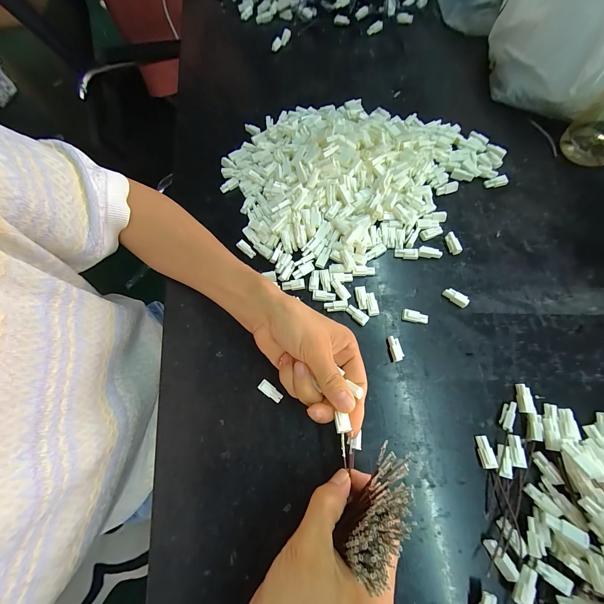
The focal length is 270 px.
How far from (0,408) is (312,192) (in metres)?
0.32

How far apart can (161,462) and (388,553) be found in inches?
8.14

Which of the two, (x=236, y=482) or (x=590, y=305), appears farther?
(x=590, y=305)

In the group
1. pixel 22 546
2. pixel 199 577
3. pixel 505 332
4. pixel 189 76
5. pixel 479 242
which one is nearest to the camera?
pixel 22 546

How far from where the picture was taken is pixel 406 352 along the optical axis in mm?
277

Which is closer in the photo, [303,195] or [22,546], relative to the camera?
[22,546]

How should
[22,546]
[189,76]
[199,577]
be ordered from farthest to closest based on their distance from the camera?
[189,76], [199,577], [22,546]

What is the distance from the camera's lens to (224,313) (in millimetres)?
295

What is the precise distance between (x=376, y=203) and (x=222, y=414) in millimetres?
282

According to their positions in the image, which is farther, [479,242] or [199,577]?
[479,242]

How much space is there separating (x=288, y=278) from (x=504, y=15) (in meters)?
0.48

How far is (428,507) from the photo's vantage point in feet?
0.76

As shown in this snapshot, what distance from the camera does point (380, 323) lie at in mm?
289

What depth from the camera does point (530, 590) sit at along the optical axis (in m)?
0.20

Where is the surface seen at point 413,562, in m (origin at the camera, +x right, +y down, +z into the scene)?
(0.090, 0.210, 0.220)

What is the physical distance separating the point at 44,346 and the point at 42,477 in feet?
0.29

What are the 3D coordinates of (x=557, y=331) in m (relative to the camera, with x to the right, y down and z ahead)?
(0.259, 0.030, 0.276)

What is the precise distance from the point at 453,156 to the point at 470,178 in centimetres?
3.9

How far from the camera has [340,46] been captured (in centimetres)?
47.6

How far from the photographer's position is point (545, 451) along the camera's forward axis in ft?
0.77

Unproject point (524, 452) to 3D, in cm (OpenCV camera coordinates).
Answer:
(19.4, 13.0, 23.7)

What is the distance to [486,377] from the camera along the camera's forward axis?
0.872 ft

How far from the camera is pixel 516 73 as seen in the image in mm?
363
